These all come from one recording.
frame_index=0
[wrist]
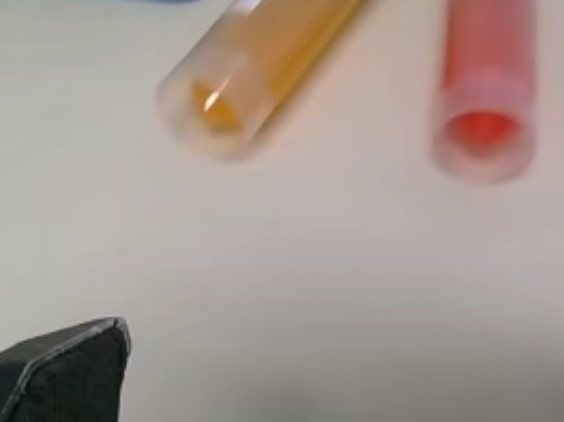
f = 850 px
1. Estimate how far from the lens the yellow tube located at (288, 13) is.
Approx. 9.5 inches.
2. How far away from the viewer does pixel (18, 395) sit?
Approx. 2.9 inches.
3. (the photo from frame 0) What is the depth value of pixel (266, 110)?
Approx. 9.1 inches.
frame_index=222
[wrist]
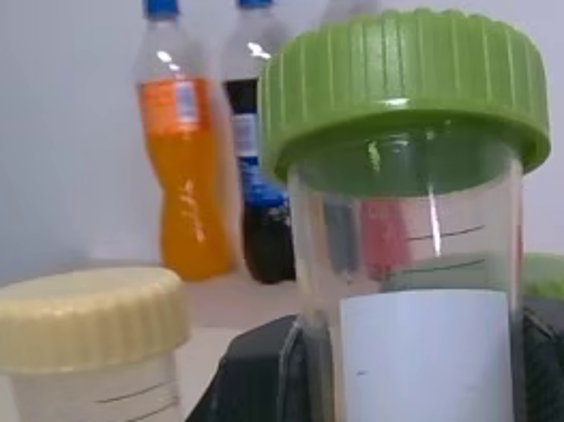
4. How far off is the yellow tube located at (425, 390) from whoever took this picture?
Approx. 3.2 inches.
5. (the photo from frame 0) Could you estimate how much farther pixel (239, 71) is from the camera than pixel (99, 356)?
Approx. 5.3 inches.
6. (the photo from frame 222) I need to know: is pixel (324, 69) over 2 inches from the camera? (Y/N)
Y.
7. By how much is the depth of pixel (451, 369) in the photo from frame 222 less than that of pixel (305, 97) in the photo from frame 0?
6.2 inches.
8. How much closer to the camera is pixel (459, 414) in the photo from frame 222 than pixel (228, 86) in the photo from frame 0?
5.8 inches.
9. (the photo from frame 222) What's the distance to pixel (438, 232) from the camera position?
Approx. 3.4 inches.
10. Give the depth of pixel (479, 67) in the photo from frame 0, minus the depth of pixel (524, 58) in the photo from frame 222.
5.1 inches.
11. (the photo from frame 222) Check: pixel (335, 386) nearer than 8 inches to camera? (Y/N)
Y.
